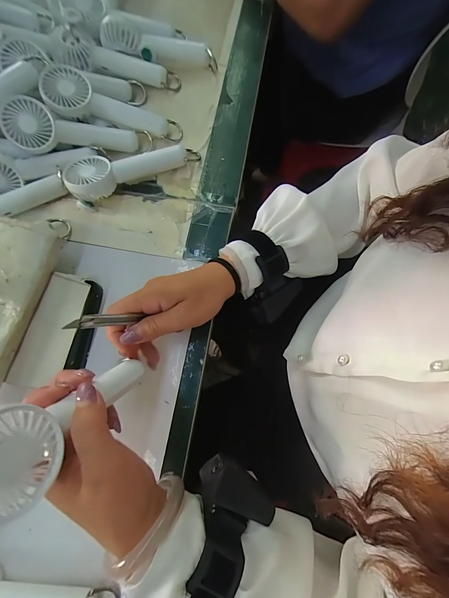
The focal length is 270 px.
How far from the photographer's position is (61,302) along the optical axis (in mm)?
296

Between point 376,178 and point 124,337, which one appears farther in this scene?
point 376,178

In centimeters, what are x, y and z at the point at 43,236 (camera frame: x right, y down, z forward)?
(-19.2, -6.6, 29.0)

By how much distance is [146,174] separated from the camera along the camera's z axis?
0.355 meters

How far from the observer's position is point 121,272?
338mm

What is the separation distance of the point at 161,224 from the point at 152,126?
0.134 metres

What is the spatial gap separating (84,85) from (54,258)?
8.60 inches

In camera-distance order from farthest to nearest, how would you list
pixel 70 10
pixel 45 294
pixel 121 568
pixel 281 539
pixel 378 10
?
pixel 378 10 > pixel 70 10 > pixel 45 294 > pixel 281 539 > pixel 121 568

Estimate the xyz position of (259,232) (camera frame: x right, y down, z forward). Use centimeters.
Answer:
(3.9, -7.4, 30.4)

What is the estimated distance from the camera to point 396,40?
459mm

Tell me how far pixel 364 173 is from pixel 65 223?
36.0 cm

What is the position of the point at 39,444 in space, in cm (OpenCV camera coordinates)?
(-11.2, 8.8, 16.6)

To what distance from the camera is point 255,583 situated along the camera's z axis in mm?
196

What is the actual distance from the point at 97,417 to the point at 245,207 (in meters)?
0.916

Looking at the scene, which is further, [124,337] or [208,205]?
[208,205]

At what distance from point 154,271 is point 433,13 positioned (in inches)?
23.64

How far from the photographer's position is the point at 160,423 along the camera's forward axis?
11.84 inches

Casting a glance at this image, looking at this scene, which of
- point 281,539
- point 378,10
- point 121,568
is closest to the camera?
point 121,568

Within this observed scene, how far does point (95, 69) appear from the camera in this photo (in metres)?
0.369

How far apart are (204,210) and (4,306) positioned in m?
0.242

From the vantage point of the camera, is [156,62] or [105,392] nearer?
[105,392]

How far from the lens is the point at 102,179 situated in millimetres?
321

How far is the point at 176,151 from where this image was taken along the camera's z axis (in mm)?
346
